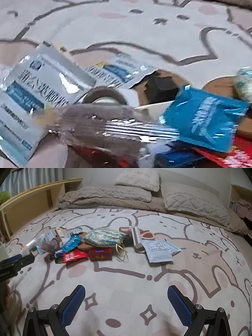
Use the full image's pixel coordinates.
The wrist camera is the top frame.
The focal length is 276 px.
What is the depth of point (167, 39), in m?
0.40
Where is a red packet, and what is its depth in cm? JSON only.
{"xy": [245, 161], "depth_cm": 19.8}
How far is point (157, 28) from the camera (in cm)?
43.1
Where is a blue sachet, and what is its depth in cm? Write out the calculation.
Pixel: (202, 117)
Edge pixels: (167, 108), (236, 129)
Apparent span = sqrt((236 - 167)**2 + (129 - 108)**2) = 72 px
Physical span ~ 6.3 cm
Distance = focal length * physical span / apparent span = 276 * 6.3 / 72 = 24.1 cm
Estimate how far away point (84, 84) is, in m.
0.24
